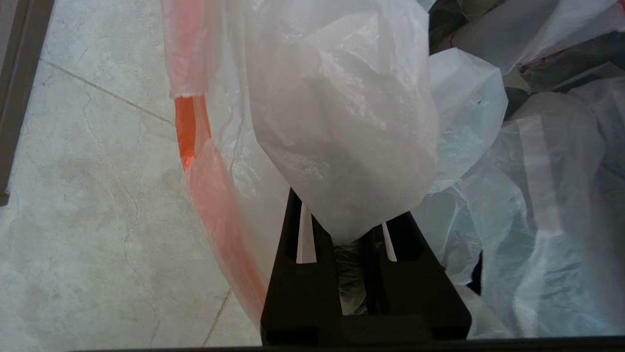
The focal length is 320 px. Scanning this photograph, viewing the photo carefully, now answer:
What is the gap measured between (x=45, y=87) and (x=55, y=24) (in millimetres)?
69

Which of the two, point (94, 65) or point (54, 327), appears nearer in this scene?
point (94, 65)

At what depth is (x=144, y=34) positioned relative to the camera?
1.055 ft

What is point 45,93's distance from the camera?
352mm

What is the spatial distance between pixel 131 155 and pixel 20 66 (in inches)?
5.64

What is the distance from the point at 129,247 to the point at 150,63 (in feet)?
0.747

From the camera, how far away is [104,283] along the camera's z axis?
41.9 centimetres

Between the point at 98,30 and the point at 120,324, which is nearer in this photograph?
the point at 98,30

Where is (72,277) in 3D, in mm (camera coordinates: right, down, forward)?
(-322, 131, 421)

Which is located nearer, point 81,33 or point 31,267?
point 81,33

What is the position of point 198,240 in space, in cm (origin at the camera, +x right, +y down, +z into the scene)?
(-13.8, 7.4, 38.6)

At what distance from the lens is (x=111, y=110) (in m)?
0.349

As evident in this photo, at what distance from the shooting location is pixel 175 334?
0.432 metres

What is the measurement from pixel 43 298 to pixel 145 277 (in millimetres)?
161

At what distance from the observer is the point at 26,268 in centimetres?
42.4

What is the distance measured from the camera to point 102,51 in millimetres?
331

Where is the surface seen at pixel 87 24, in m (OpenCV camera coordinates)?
(-0.232, -0.160, 0.325)

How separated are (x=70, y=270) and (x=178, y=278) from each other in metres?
0.151

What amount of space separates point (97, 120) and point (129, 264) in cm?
18.4

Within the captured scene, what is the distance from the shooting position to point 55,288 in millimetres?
429

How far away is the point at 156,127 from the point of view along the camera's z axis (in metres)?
0.349
